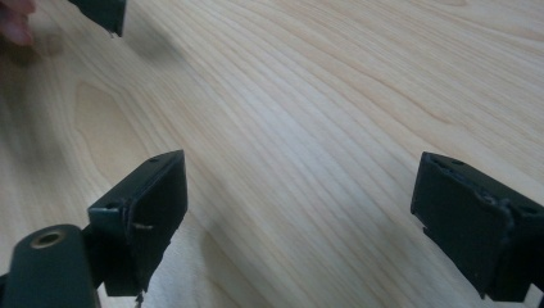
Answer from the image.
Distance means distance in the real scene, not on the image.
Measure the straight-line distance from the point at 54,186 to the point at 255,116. approx 9.7 cm
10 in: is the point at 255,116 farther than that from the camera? no
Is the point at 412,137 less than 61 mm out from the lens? no
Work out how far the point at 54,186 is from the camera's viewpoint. Close to 12.4 cm.
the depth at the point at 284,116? 14.0 cm or so.
